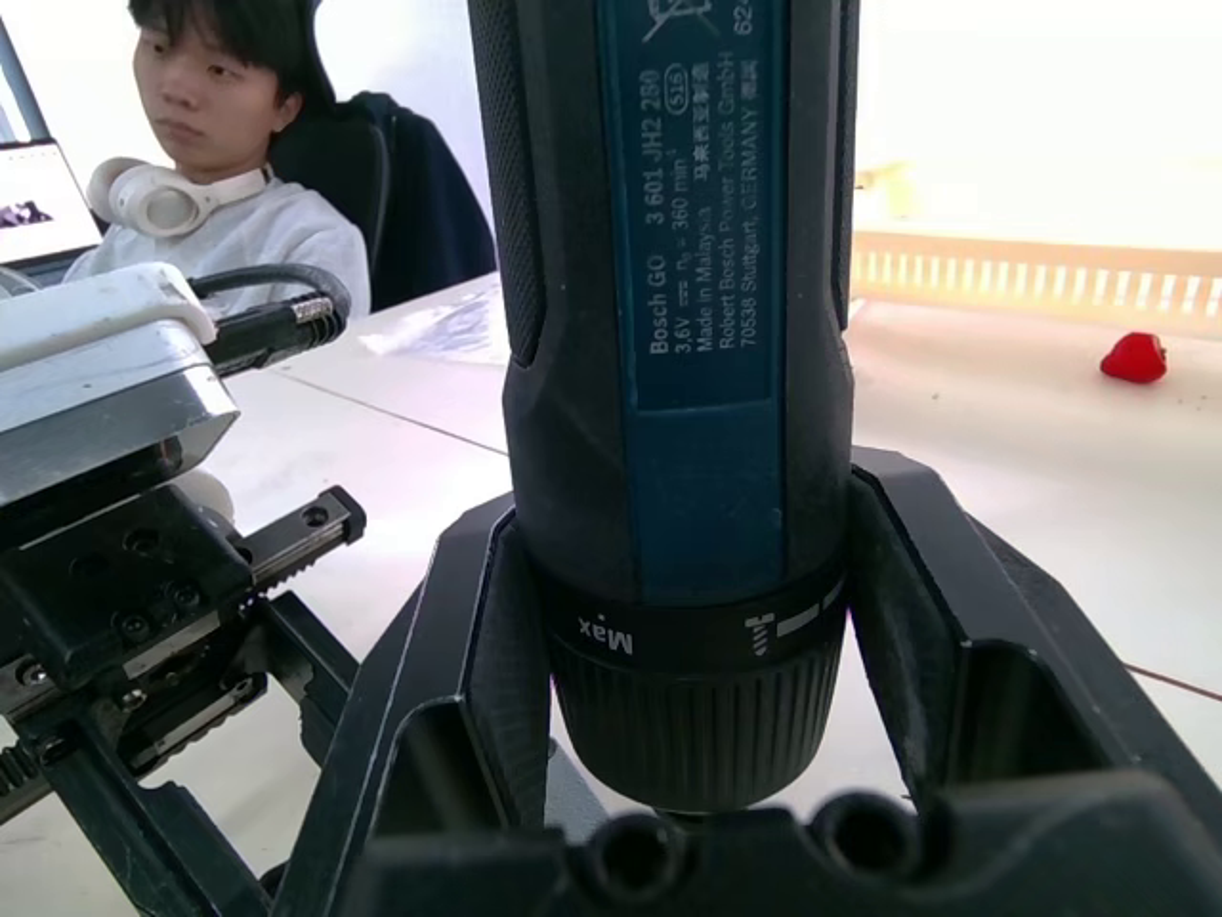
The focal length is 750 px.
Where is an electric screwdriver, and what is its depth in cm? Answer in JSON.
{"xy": [669, 138], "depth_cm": 6.0}
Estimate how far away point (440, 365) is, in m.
0.55
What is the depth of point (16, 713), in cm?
12.0
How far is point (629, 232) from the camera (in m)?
0.06
